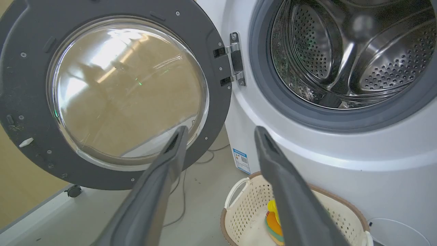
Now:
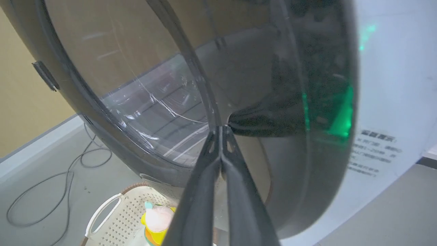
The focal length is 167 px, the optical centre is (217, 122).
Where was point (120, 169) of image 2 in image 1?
[225, 167]
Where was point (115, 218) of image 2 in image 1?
[244, 198]
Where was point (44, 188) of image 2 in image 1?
hidden
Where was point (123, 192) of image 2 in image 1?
[250, 177]
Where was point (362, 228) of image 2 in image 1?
out of view
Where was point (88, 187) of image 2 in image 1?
[198, 177]
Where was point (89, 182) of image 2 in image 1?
[199, 174]
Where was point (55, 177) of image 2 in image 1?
hidden
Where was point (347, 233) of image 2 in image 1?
out of view
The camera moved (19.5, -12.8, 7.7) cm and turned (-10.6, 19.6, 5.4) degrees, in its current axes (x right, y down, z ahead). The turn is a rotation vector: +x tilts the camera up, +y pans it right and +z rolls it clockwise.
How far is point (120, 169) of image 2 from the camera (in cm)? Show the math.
In image 1: (225, 167)
Lens distortion: small
With the camera's turn undone = (225, 167) rotated by (10.6, -19.6, -5.4) degrees = (170, 138)
Disparity in x = 170 - 120 = 50 px
Pixels from centre = 170 - 217 = -47 px
Depth = (focal length * move right - pixels from centre * move ahead) / disparity = (167 * 19.5 - (-47) * 7.7) / 50 = (3256.5 - (-361.9)) / 50 = 3618.4 / 50 = 72.4 cm
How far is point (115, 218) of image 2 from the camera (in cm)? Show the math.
In image 1: (244, 198)
Lens distortion: small
With the camera's turn undone = (244, 198) rotated by (10.6, -19.6, -5.4) degrees = (192, 163)
Disparity in x = 192 - 115 = 77 px
Pixels from centre = 192 - 217 = -25 px
Depth = (focal length * move right - pixels from centre * move ahead) / disparity = (167 * 19.5 - (-25) * 7.7) / 77 = (3256.5 - (-192.5)) / 77 = 3449 / 77 = 44.8 cm
